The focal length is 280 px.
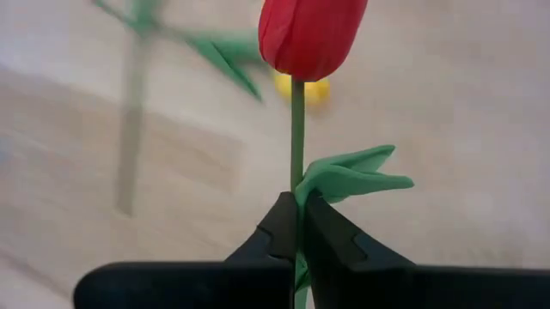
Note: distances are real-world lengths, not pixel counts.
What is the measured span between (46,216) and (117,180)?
0.295 ft

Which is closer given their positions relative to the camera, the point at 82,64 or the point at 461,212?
the point at 461,212

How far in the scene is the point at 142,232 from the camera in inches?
9.97

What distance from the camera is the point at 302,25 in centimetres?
8.5

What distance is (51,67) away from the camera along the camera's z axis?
1.019ft

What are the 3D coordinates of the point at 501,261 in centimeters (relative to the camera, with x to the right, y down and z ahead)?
(15.4, 7.2, 18.7)

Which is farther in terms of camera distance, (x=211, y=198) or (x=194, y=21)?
(x=194, y=21)

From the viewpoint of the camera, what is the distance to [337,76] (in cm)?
23.3

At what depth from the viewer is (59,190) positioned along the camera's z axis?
282mm

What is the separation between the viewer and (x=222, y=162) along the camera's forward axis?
24.5cm

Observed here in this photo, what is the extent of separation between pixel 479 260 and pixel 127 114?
0.323 m

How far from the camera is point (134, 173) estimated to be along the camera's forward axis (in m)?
0.264

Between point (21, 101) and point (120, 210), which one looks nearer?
point (120, 210)

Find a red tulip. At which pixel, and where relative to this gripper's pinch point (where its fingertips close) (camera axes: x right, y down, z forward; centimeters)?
(309, 34), offset (0.0, -5.6, -2.3)

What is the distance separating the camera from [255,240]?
0.217 ft

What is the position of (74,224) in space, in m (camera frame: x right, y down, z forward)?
(-0.200, 0.068, 0.272)

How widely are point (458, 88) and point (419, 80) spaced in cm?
2.8

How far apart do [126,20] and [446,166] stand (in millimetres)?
337
